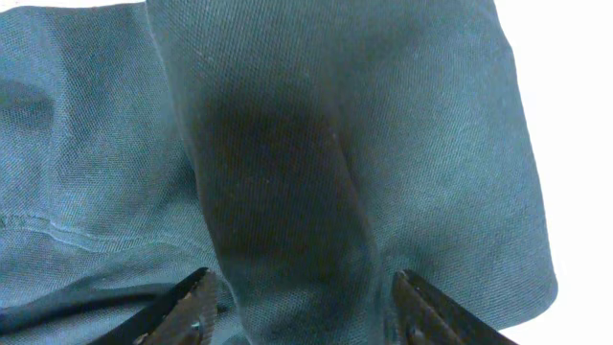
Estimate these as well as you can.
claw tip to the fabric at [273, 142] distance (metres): 0.045
